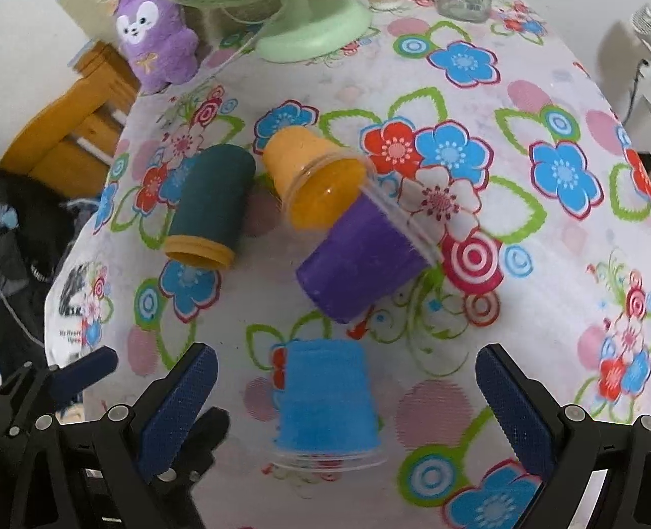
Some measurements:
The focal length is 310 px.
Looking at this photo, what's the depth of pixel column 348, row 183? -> 23.8 centimeters or so.
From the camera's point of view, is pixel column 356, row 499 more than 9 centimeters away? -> yes
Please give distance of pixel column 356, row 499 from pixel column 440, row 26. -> Looks like 52.7 centimeters.
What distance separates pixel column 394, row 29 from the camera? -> 31.6 centimeters.
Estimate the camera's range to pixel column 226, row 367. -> The camera is 25.3 centimeters from pixel column 226, row 367.
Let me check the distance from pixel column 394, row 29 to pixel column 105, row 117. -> Best guess: 63.3 centimeters.
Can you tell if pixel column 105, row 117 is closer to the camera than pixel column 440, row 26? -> no
